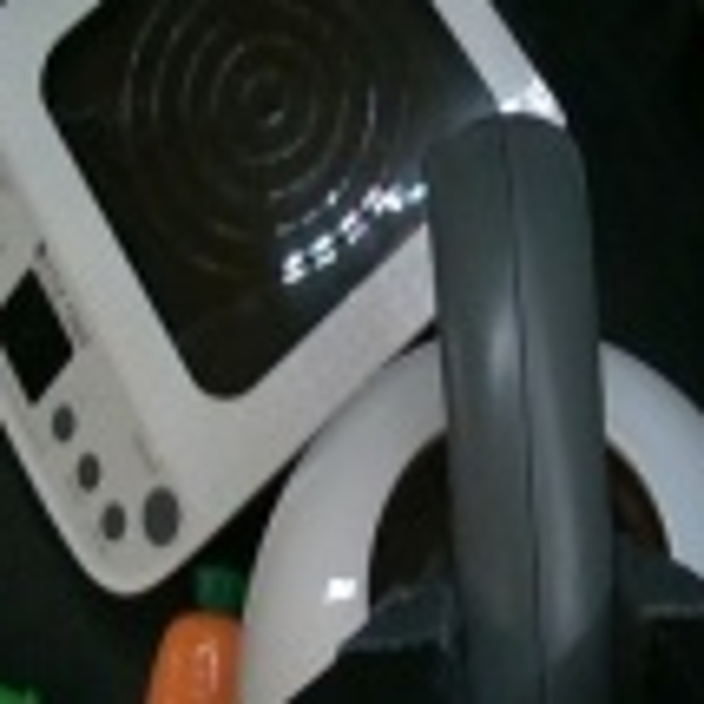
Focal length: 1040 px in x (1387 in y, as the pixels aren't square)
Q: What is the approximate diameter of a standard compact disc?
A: About 12 centimetres.
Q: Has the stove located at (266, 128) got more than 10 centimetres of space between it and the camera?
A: yes
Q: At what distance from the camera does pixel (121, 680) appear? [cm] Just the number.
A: 32.8
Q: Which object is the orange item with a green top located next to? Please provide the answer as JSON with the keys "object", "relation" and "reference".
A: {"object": "orange item with a green top", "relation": "next to", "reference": "white round dish"}
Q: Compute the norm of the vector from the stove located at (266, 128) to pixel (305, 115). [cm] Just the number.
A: 1.3
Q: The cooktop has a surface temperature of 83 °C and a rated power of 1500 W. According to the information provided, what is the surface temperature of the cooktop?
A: The surface temperature of the cooktop is 83 °C.
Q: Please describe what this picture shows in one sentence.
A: The picture shows a dark grey gripper above a round white object with a dark centre, beside a white-framed cooktop with a black surface and an orange item with a green top, all against a dark background.
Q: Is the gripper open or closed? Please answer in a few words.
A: It appears to be closed.
